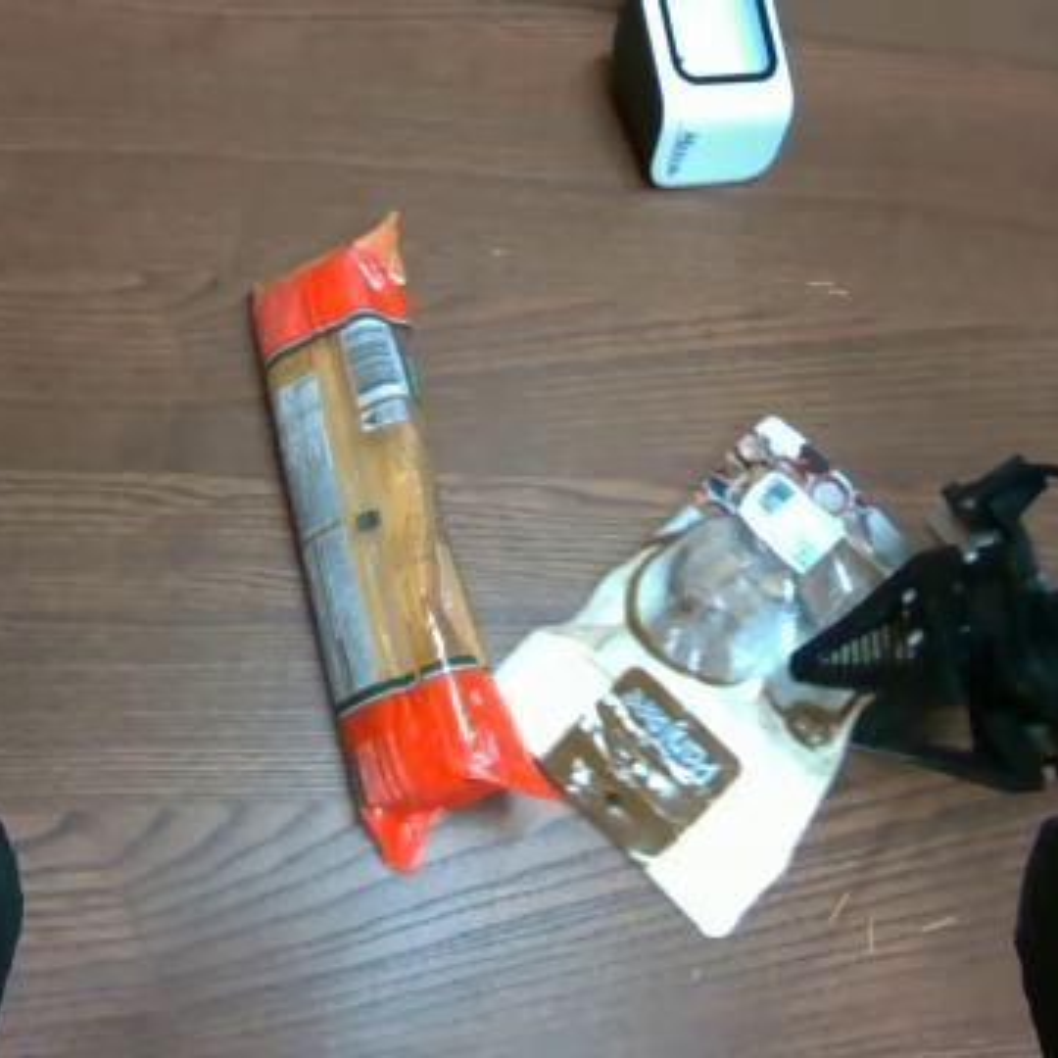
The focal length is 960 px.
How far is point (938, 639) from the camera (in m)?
0.391
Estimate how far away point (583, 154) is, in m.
0.609
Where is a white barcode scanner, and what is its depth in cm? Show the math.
Location: (697, 57)
Endpoints: (618, 94), (792, 94)
Apparent size = 792 − 618 = 174 px
Real size ≈ 10.7 cm
Distance = focal length × real size ÷ apparent size = 960 × 10.7 ÷ 174 = 59.0 cm
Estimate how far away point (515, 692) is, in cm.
45.7
